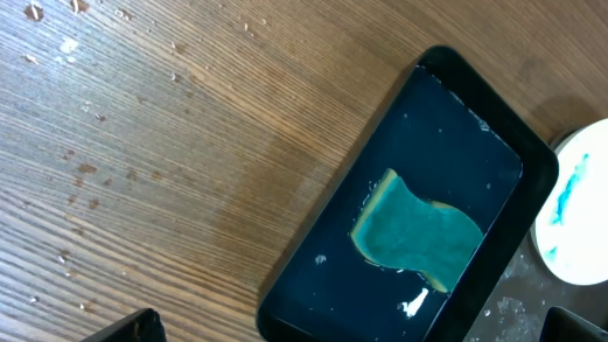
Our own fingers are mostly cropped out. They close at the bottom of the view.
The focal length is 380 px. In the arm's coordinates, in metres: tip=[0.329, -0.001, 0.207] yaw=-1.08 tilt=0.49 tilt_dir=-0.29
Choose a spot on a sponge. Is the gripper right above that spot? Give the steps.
Sponge: at (417, 232)
Spot straight below the gripper: (253, 206)
Gap right in the picture ≈ 0.131 m
Gap up in the picture ≈ -0.024 m
Picture right, in the arm's axes = (cos(yaw), sin(yaw)) = (cos(-1.08), sin(-1.08)) = (0.471, -0.882)
Picture up, in the arm's axes = (-sin(yaw), cos(yaw)) = (0.882, 0.471)
Move = gap right × picture right + gap up × picture up = 0.131 × (0.471, -0.882) + (-0.024) × (0.882, 0.471) = (0.041, -0.127) m
Target = tip + move = (0.329, -0.001) + (0.041, -0.127) = (0.370, -0.128) m
Distance to move = √(0.041² + (-0.127)²) = 0.133 m
Lined up (within 0.02 m)? 0.133 ≥ 0.02, so no
